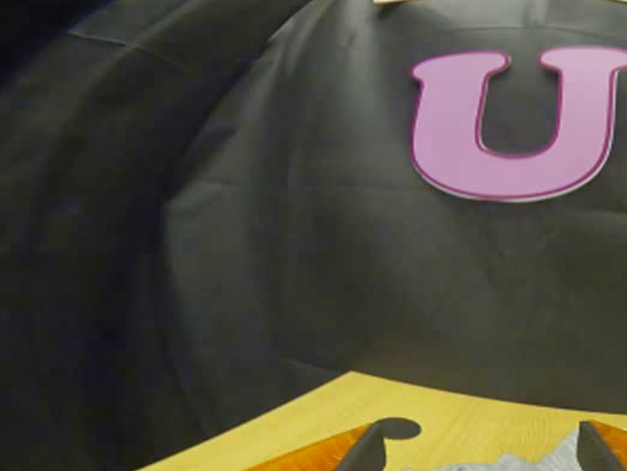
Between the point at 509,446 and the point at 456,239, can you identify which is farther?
the point at 456,239

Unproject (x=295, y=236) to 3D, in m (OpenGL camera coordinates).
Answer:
(-0.029, -0.001, -0.612)

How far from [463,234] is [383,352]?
22.6cm

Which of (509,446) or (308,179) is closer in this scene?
(509,446)

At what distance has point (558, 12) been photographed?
40.4 centimetres

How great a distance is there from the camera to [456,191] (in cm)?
46.2

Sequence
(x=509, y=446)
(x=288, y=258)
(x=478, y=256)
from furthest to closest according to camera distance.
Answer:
1. (x=288, y=258)
2. (x=478, y=256)
3. (x=509, y=446)

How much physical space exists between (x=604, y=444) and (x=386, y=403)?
411mm

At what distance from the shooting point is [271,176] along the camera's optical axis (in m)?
0.634

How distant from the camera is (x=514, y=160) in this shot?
42.1cm

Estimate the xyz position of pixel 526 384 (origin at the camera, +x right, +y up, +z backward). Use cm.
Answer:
(26.7, -22.4, -40.6)

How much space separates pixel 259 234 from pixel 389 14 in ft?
1.537

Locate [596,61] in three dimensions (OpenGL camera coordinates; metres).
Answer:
(0.336, 0.295, -0.368)

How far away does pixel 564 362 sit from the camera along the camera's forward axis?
0.378 meters

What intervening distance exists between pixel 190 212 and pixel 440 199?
0.444 meters

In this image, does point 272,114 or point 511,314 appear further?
point 272,114

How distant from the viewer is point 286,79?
646 millimetres

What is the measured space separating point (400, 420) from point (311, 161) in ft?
1.440

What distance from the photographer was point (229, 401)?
0.657m

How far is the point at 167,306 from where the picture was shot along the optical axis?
0.693m

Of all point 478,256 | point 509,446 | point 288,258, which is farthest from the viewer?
point 288,258

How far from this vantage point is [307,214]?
1.969 ft

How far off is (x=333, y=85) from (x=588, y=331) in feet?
1.870
